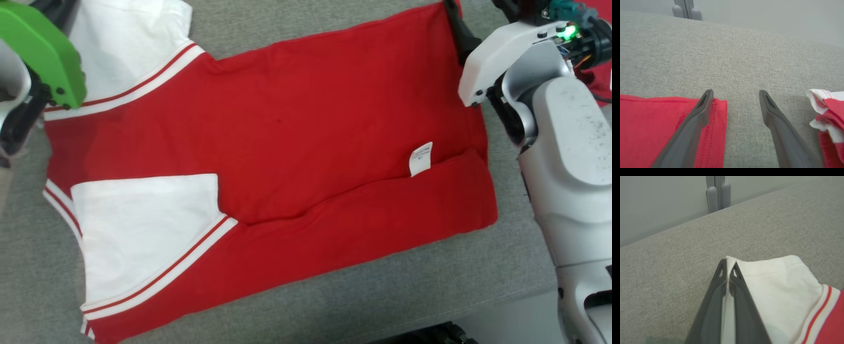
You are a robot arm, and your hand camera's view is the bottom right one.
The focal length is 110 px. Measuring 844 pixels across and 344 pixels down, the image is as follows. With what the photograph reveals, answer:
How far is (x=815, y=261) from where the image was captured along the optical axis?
0.486 ft

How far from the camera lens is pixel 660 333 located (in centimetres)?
10.7

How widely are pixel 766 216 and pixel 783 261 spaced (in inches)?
3.34

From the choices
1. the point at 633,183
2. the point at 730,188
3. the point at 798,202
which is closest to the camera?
the point at 798,202

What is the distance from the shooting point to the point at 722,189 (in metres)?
0.430

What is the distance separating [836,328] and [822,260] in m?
0.078

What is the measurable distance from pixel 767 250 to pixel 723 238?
0.206ft

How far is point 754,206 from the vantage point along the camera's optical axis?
203 millimetres

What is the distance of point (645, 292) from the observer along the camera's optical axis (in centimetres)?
12.4

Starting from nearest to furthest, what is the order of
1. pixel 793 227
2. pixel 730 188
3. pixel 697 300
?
pixel 697 300 < pixel 793 227 < pixel 730 188

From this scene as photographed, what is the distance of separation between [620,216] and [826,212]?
52.2 centimetres

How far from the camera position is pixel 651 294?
0.405 ft

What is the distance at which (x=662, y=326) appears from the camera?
110 mm

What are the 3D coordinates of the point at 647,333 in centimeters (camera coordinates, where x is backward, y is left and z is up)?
(-10.6, 8.5, -7.4)

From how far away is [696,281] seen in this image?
5.19 inches

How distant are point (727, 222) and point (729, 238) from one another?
3.2cm

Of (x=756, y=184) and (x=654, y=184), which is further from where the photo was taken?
(x=756, y=184)

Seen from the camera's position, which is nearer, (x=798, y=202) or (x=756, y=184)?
(x=798, y=202)

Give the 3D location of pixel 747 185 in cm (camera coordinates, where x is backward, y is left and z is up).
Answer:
(-47.0, -6.7, 31.7)

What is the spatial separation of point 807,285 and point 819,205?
0.162m

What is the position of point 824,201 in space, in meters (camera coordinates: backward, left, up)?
(-0.208, -0.171, 0.108)

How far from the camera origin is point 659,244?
159 millimetres

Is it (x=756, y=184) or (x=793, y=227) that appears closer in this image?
(x=793, y=227)
